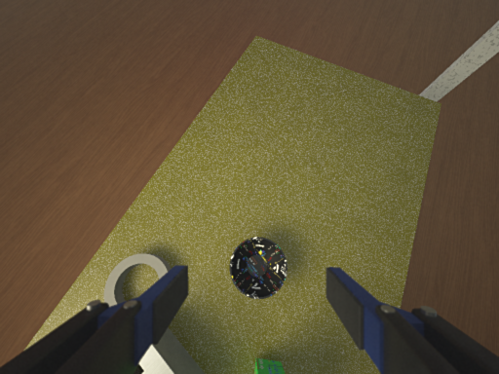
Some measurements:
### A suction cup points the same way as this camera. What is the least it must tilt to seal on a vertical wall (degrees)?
70°.

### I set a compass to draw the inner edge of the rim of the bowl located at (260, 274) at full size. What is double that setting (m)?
0.09 m.

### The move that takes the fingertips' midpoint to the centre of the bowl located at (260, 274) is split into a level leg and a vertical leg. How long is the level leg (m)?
0.02 m.

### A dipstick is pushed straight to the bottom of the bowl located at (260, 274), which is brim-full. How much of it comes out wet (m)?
0.04 m.

